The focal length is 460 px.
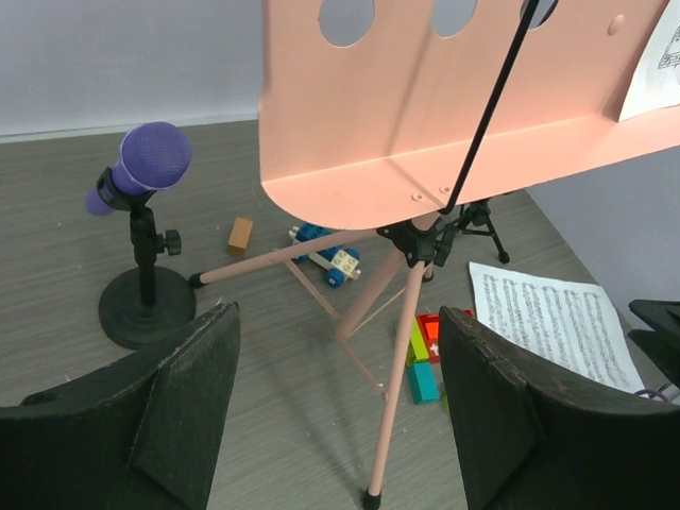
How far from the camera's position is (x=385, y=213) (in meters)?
0.172

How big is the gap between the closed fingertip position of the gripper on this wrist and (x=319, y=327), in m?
0.491

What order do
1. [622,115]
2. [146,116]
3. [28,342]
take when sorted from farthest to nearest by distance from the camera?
[146,116], [28,342], [622,115]

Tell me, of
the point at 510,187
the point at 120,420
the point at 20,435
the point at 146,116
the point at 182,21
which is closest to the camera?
the point at 20,435

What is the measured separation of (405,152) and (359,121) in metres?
0.031

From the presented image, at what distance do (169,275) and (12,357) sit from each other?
187 millimetres

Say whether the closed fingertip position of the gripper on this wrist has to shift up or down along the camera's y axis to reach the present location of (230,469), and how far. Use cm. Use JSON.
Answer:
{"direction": "down", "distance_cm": 21.8}

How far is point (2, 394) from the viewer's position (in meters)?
0.479

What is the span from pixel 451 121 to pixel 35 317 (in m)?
0.538

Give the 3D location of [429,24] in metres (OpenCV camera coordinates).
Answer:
(0.031, -0.080, 0.160)

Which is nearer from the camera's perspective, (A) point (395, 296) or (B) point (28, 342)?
(B) point (28, 342)

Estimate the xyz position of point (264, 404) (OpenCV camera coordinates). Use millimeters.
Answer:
(-91, 180, 554)

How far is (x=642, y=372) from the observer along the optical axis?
0.765m

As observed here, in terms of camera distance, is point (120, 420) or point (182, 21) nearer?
point (120, 420)

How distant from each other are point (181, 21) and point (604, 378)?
846 millimetres

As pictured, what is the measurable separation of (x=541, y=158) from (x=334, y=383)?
0.452 meters

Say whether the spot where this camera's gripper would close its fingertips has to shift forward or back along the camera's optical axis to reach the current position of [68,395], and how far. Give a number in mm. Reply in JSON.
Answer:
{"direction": "back", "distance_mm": 74}

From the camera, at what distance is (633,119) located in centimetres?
24.7

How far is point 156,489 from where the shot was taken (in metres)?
0.084

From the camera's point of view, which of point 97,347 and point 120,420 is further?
point 97,347

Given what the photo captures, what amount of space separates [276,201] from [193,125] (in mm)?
670

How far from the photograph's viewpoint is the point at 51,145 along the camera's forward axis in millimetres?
666

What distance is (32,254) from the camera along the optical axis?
56.9 centimetres

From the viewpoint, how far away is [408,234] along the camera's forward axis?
40.9 centimetres

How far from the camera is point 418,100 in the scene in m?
0.181

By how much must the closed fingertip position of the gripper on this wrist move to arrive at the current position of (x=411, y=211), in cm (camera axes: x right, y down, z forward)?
(2.8, -3.5, 2.5)

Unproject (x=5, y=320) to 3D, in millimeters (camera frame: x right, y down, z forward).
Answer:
(-379, 74, 519)
